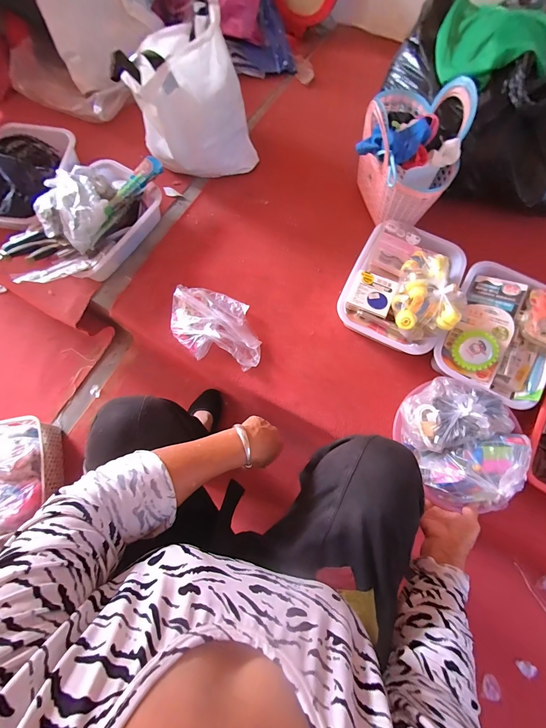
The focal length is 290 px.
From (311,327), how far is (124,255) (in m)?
0.487

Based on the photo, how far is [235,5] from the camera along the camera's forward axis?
2.874 ft

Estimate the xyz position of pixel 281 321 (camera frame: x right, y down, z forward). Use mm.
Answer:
(20, -101, 686)

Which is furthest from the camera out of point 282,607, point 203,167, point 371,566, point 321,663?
point 203,167

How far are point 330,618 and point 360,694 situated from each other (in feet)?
0.167

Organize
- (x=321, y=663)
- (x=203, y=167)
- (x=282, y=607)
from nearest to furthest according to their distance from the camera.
(x=321, y=663) < (x=282, y=607) < (x=203, y=167)

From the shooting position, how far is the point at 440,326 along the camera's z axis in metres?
0.553

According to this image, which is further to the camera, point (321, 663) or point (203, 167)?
point (203, 167)

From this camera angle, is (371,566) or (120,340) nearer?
(371,566)

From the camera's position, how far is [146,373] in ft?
2.736

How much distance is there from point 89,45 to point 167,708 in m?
1.450

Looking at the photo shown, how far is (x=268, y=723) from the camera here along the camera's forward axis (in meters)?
0.170

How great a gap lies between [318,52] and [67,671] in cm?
147.7

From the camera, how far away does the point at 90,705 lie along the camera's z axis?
15.7cm

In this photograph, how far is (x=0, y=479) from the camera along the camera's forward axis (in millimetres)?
656

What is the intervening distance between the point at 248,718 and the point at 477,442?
19.38 inches

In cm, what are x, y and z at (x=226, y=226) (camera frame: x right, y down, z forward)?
(-12.1, -35.8, 76.0)

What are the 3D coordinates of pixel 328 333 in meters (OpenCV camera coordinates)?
(0.127, -0.070, 0.664)

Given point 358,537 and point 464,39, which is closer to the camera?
point 358,537

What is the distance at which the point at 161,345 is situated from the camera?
80.4 centimetres

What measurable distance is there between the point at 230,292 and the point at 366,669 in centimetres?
65.4

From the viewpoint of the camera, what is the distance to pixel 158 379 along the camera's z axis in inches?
32.38

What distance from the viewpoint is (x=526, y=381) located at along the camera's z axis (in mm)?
568
